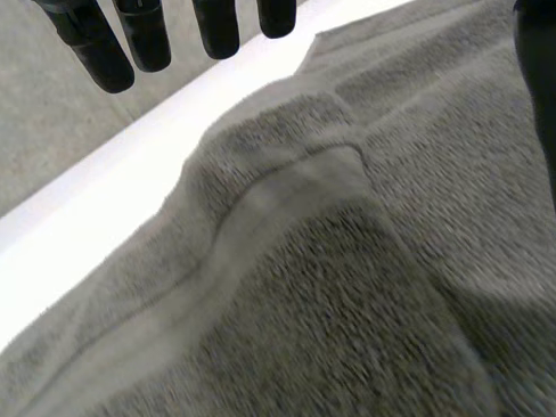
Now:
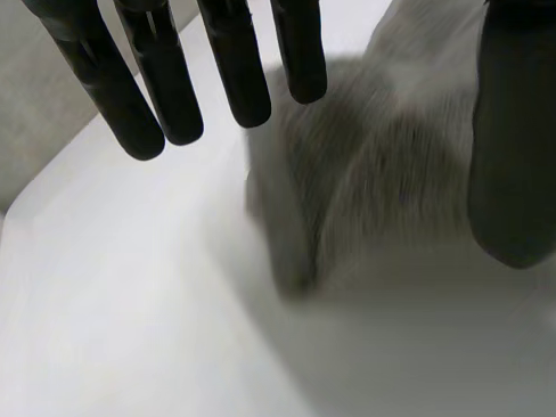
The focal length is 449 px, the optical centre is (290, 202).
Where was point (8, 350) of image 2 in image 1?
out of view
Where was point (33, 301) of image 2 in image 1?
out of view
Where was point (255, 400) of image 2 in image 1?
out of view
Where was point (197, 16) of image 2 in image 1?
[38, 192]
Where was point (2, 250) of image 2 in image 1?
out of view
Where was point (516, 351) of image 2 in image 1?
out of view
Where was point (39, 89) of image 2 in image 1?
out of view
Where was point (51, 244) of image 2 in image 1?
out of view
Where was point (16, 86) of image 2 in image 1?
out of view
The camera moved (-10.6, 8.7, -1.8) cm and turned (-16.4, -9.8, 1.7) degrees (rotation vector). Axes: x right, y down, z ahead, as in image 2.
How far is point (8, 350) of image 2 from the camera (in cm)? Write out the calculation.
Same point in image 1: out of view, so can't triangulate
Depth by eye ≈ 37.0 cm
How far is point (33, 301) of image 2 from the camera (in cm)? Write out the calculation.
Same point in image 1: out of view, so can't triangulate
Depth by eye ≈ 39.6 cm
